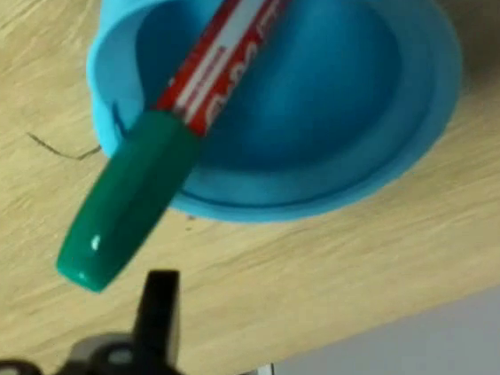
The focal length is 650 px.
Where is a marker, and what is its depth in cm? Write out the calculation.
Position in the image: (148, 167)
Edges: (150, 110), (201, 144)
Size in pixels = sqrt((201 - 150)^2 + (144 - 110)^2) = 61 px
Actual size: about 1.6 cm
Depth = focal length * actual size / size in pixels = 650 * 1.6 / 61 = 17.0 cm
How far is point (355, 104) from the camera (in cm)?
19.6
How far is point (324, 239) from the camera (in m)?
0.344
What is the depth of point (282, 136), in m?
0.205
